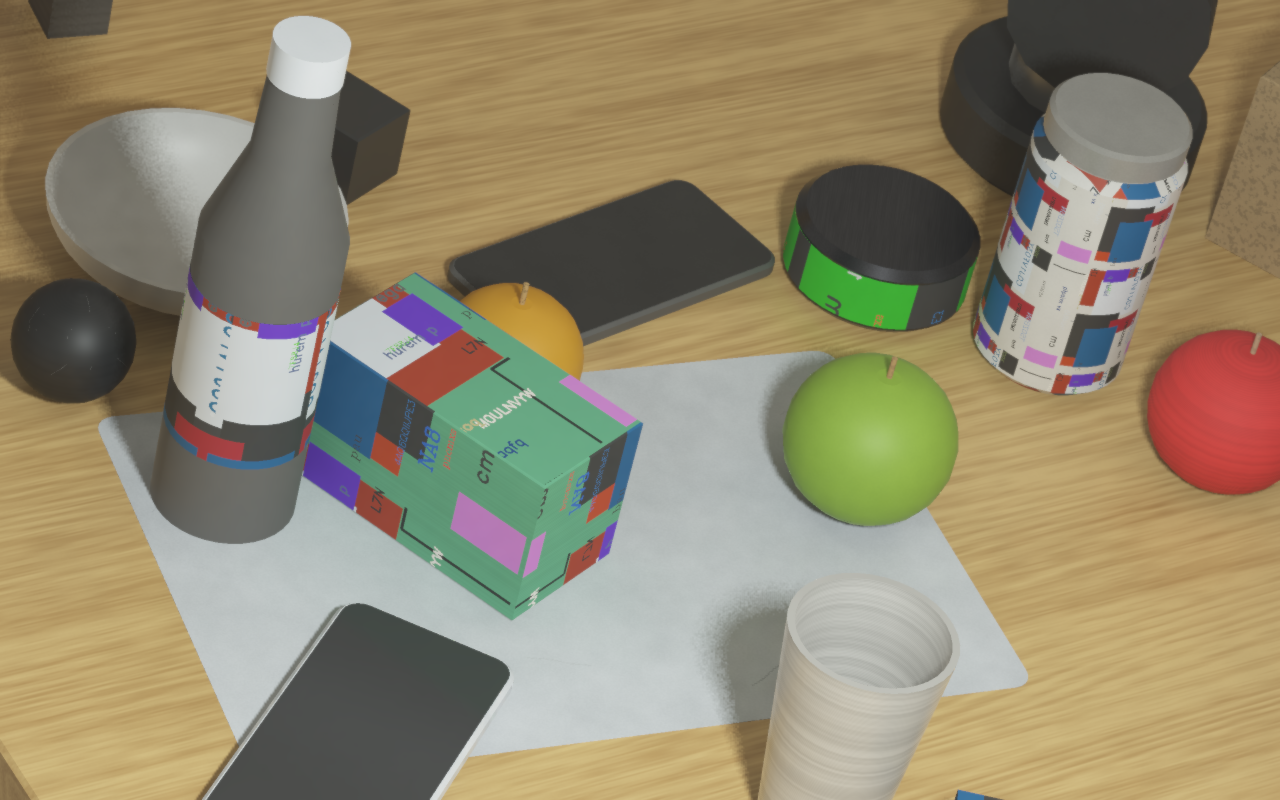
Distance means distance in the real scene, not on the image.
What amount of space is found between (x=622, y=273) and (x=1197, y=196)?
0.313m

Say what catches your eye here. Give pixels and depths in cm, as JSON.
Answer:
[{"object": "can", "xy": [881, 248], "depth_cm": 217.6}, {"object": "ball", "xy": [73, 340], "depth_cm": 200.1}]

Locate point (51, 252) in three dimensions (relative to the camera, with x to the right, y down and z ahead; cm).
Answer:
(-25.3, -6.3, 211.2)

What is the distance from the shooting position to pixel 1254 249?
228.0cm

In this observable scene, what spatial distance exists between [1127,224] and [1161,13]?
14.8cm

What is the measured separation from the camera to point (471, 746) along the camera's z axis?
6.283 feet

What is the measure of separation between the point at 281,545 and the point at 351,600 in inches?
1.59

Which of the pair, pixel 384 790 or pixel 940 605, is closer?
pixel 384 790

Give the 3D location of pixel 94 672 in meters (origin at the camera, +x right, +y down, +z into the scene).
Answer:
(-0.213, 0.106, 1.915)

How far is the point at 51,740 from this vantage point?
1881 mm

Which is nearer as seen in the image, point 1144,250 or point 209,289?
point 209,289

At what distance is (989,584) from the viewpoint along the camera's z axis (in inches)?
81.35

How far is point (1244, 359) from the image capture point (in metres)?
2.112

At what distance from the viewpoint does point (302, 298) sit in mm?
1914

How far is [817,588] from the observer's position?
6.180ft

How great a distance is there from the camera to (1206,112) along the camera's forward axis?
231.8cm

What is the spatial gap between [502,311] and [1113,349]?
29.0 centimetres

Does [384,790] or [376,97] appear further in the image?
[376,97]
